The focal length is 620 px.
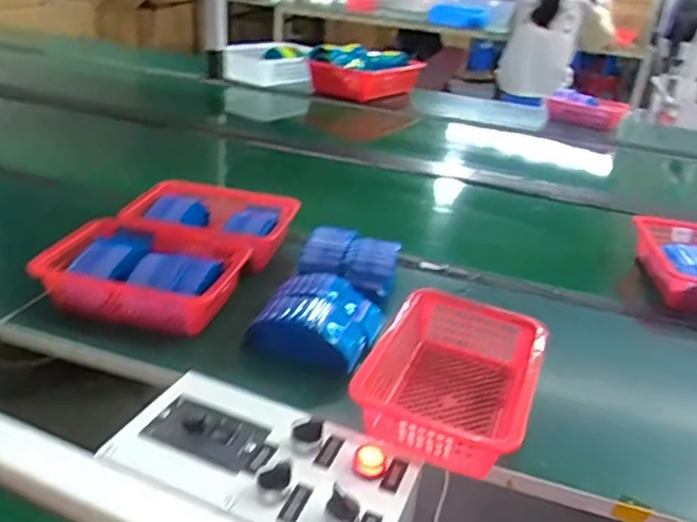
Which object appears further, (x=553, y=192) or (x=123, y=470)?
(x=553, y=192)

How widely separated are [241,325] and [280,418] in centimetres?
28.3

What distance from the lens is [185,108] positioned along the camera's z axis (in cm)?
204.9

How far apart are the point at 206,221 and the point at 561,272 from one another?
864 mm

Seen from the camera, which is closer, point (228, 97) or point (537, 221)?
point (537, 221)

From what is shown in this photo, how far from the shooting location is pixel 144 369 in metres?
0.68

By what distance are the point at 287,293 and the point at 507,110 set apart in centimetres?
155.0

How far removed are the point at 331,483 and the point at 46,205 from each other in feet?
3.60

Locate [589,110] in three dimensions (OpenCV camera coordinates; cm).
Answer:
(71.7, -44.9, 183.9)

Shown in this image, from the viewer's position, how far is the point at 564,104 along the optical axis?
1.92 metres

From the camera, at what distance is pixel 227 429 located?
0.56m

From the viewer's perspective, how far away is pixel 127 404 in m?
1.02

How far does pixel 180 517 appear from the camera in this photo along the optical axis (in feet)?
1.54

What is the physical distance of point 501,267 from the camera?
4.898 ft

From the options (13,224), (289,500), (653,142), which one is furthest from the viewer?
(653,142)

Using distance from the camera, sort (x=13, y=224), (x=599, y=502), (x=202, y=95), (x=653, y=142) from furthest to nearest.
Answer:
(x=202, y=95), (x=653, y=142), (x=13, y=224), (x=599, y=502)

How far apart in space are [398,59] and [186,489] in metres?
1.68

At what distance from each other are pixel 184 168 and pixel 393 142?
65.1 cm

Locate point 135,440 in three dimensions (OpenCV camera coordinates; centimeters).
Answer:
(-18.1, 15.3, 53.0)

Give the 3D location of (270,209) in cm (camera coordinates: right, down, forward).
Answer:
(-12.0, -8.0, 95.9)

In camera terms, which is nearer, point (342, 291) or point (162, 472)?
point (162, 472)

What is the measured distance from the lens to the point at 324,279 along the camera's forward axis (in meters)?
0.77

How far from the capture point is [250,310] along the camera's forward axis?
86.6 cm
